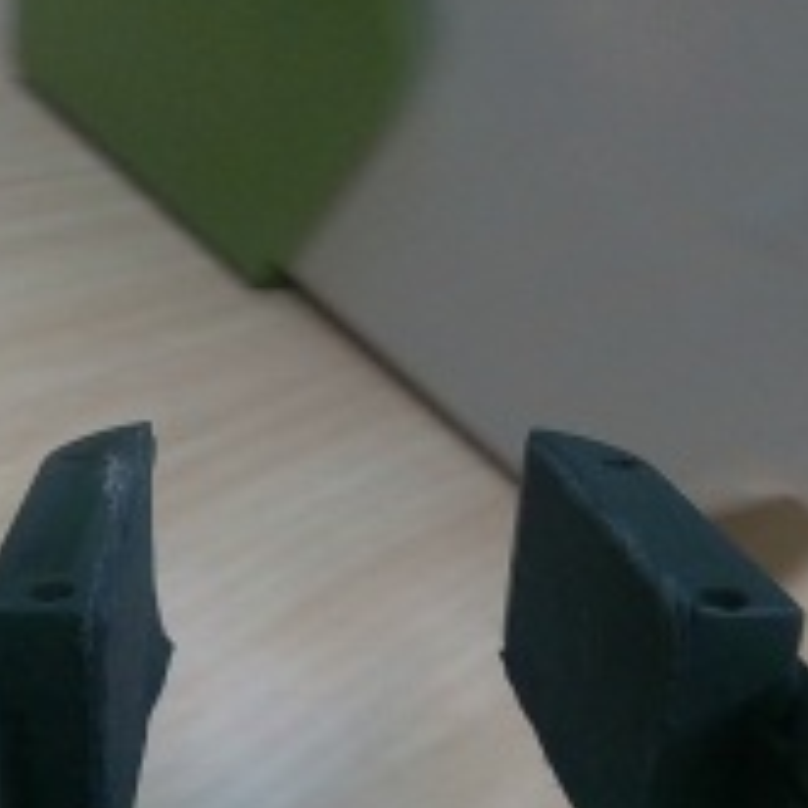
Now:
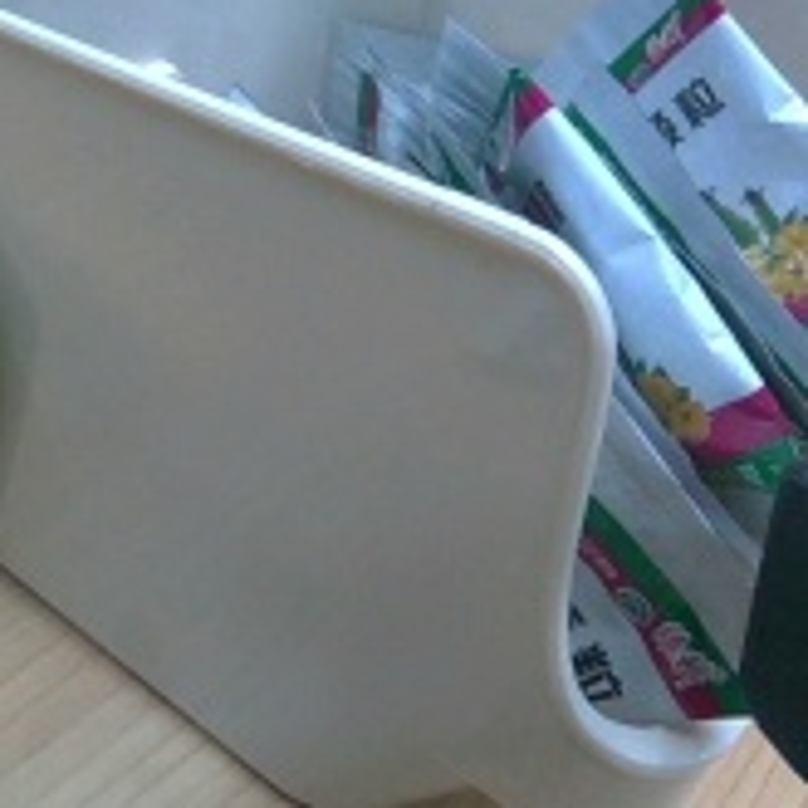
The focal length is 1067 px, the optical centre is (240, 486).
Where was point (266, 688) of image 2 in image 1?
[579, 402]
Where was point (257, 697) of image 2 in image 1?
[563, 413]
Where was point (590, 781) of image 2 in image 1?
out of view
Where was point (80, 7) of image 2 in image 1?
out of view
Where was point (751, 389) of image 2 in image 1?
out of view
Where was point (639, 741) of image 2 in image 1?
out of view
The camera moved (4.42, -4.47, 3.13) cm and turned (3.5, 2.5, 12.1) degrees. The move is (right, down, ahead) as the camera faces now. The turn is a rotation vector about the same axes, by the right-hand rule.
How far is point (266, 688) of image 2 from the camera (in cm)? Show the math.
Same point in image 1: (579, 402)
Lens distortion: small
Without the rotation = (579, 402) rotated by (-3.5, -2.5, -12.1) degrees = (509, 404)
Disparity in y = 404 − 688 = -284 px
Pixels from centre = 404 − 486 = -82 px
Depth = (focal length × move down − pixels from centre × move ahead) / disparity = (1067 × (-4.47) − (-82) × 3.13) / (-284) = (-4769.49 − (-256.66)) / (-284) = -4512.83 / (-284) = 15.9 cm
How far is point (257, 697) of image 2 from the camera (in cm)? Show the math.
Same point in image 1: (563, 413)
Lens distortion: small
Without the rotation = (563, 413) rotated by (-3.5, -2.5, -12.1) degrees = (497, 418)
Disparity in y = 418 − 697 = -279 px
Pixels from centre = 418 − 486 = -68 px
Depth = (focal length × move down − pixels from centre × move ahead) / disparity = (1067 × (-4.47) − (-68) × 3.13) / (-279) = (-4769.49 − (-212.84)) / (-279) = -4556.65 / (-279) = 16.3 cm
